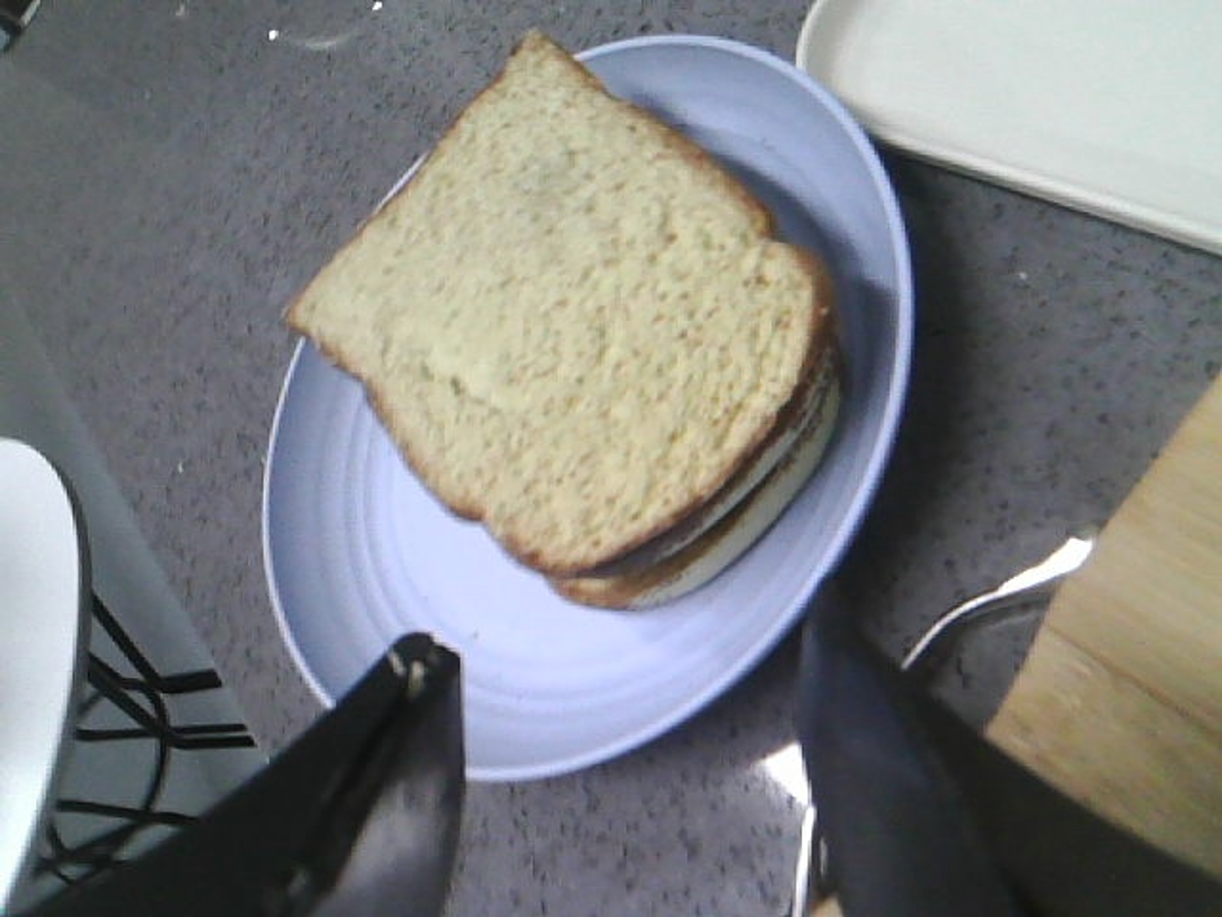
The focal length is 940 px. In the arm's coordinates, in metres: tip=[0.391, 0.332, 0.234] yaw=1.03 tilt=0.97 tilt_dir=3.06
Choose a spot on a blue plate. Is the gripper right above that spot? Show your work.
Blue plate: at (512, 660)
Where the gripper would land: (923, 787)
Error right in the image ≈ -0.109 m
Error up in the image ≈ 0.042 m
Image right, in the arm's axes = (cos(yaw), sin(yaw)) = (cos(1.03), sin(1.03)) = (0.515, 0.857)
Image up, in the arm's axes = (-sin(yaw), cos(yaw)) = (-0.857, 0.515)
Move = error right × image right + error up × image up = -0.109 × (0.515, 0.857) + 0.042 × (-0.857, 0.515) = (-0.092, -0.072) m
Target = tip + move = (0.391, 0.332) + (-0.092, -0.072) = (0.299, 0.260) m
Length of the move = √((-0.092)² + (-0.072)²) = 0.117 m
Lined up (within 0.02 m)? 0.117 ≥ 0.02, so no
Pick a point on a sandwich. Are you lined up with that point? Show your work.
Sandwich: at (575, 316)
Where the gripper would land: (923, 787)
Error right in the image ≈ -0.047 m
Error up in the image ≈ 0.106 m
Image right, in the arm's axes = (cos(yaw), sin(yaw)) = (cos(1.03), sin(1.03)) = (0.515, 0.857)
Image up, in the arm's axes = (-sin(yaw), cos(yaw)) = (-0.857, 0.515)
Move = error right × image right + error up × image up = -0.047 × (0.515, 0.857) + 0.106 × (-0.857, 0.515) = (-0.115, 0.014) m
Target = tip + move = (0.391, 0.332) + (-0.115, 0.014) = (0.276, 0.346) m
Length of the move = √((-0.115)² + 0.014²) = 0.116 m
Lined up (within 0.02 m)? 0.116 ≥ 0.02, so no
